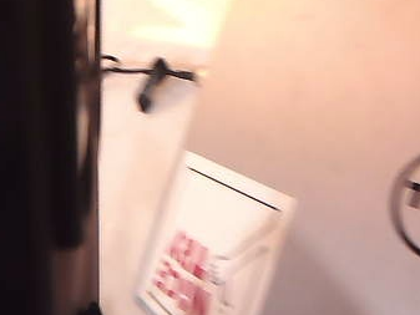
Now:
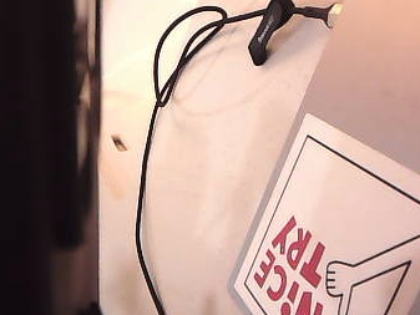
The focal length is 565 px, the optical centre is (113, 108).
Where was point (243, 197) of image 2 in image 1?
[137, 224]
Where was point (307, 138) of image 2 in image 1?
[188, 169]
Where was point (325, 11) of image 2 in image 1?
[191, 74]
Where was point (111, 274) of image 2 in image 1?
hidden
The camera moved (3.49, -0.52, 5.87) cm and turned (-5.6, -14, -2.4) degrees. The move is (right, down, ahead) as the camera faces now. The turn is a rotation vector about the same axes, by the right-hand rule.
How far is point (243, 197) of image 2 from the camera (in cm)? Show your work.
Same point in image 1: (137, 224)
Lens distortion: small
Without the rotation = (137, 224) rotated by (5.6, 14, 2.4) degrees = (274, 175)
Shift in x = 274 - 243 = 31 px
Pixels from centre = 274 - 113 = 161 px
Depth = (focal length * move right - pixels from centre * move ahead) / shift = (565 * 3.49 - 161 * 5.87) / 31 = (1971.85 - 945.07) / 31 = 1026.78 / 31 = 33.1 cm
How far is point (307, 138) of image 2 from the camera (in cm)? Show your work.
Same point in image 1: (188, 169)
Lens distortion: small
Without the rotation = (188, 169) rotated by (5.6, 14, 2.4) degrees = (334, 122)
Shift in x = 334 - 307 = 27 px
Pixels from centre = 334 - 113 = 221 px
Depth = (focal length * move right - pixels from centre * move ahead) / shift = (565 * 3.49 - 221 * 5.87) / 27 = (1971.85 - 1297.27) / 27 = 674.58 / 27 = 25.0 cm
